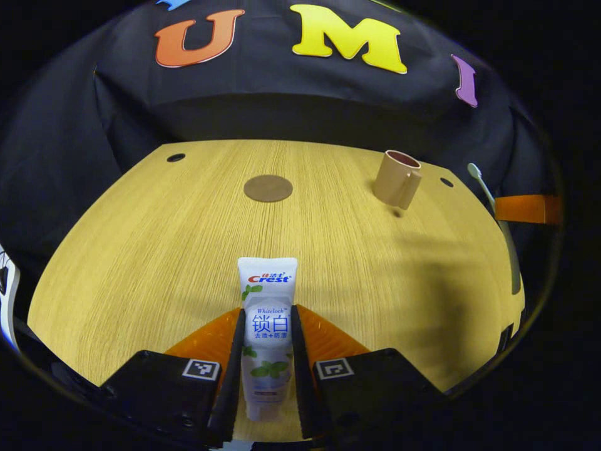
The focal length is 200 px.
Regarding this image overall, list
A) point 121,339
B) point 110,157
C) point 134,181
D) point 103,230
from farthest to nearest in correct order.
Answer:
point 110,157, point 134,181, point 103,230, point 121,339

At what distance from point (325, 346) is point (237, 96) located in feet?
2.084

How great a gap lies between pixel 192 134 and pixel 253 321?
2.106 feet

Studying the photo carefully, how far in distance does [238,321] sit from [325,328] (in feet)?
0.194

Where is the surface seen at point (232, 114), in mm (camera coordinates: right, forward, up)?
(-187, 485, 376)

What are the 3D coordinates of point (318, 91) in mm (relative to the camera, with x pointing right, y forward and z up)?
(70, 456, 438)

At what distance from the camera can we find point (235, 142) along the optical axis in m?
0.543

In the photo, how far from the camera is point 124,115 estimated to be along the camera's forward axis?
1.242 feet

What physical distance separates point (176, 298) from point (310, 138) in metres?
0.588

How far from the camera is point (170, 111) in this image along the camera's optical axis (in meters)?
0.428

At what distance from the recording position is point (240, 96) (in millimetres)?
443

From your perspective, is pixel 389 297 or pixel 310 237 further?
pixel 310 237

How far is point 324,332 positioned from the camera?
107 millimetres

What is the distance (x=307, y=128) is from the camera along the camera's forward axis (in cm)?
54.6

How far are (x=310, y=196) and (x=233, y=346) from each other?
323 mm

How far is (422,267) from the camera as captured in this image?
0.279 meters

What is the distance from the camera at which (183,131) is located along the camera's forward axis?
1.625 ft

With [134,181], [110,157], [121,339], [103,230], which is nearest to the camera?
[121,339]

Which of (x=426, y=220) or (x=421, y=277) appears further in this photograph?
(x=426, y=220)

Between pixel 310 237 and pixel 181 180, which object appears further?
pixel 181 180

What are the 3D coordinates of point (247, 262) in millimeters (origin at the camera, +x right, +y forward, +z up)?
(-40, 148, -33)

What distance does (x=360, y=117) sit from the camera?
0.522 metres

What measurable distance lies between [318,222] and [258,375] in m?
0.261
